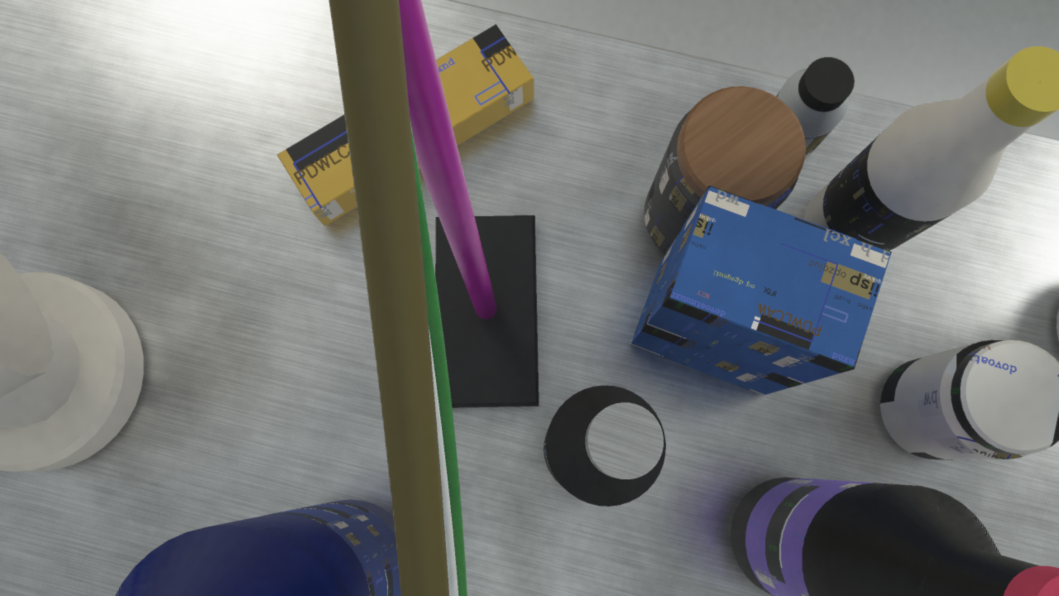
Q: how far apart the jar at (725,156) and the bottle at (609,445)
Measure in centimeters. A rough figure will do. Don't use digits.
A: Nineteen centimetres
Q: Is the bottle at (609,445) in front of the box at (760,296), as seen from the camera? True or false?
A: True
Q: Tell me the distance between the camera and the spot at (452,120). Measure in centimeters. A rough figure will do. Don't use digits.
A: Fifty-seven centimetres
